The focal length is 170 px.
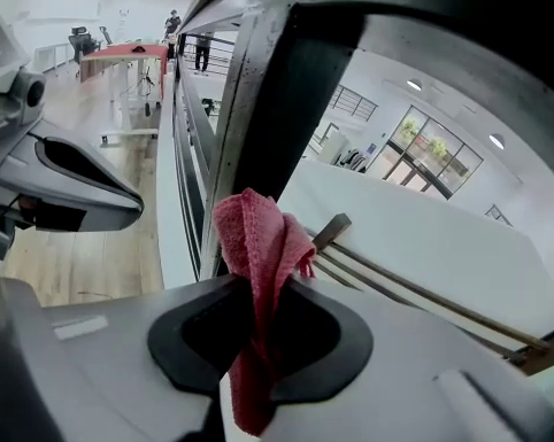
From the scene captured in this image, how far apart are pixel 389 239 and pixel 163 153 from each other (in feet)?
5.94

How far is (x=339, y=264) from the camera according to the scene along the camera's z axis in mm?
1689

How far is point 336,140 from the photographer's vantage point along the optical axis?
633.8 cm

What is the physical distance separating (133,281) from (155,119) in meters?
1.51

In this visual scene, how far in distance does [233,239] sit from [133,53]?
4.845 feet

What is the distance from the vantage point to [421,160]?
473.2 cm

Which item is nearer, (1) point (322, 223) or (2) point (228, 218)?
(2) point (228, 218)

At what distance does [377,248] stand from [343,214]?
0.42m

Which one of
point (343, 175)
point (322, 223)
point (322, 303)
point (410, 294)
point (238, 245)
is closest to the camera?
point (322, 303)

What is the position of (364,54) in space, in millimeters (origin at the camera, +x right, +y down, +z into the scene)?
(2680, -4677, 3303)

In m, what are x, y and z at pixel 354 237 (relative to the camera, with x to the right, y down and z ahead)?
(0.707, 0.160, 1.529)

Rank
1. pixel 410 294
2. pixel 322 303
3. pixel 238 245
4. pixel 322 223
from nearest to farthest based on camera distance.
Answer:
pixel 322 303
pixel 238 245
pixel 410 294
pixel 322 223

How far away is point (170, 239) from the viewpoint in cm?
72.5

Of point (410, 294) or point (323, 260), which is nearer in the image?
point (410, 294)

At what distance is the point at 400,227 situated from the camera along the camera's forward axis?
1170mm

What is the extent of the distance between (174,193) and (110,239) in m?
0.41

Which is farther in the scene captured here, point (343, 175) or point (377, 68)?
point (377, 68)

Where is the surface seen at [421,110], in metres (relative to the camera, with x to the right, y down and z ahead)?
(5.069, -3.535, 4.201)

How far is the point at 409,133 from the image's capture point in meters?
4.79

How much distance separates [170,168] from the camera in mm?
945

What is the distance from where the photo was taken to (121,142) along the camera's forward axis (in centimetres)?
99.1

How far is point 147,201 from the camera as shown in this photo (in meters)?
0.83

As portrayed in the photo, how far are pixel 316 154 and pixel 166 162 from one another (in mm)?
7231
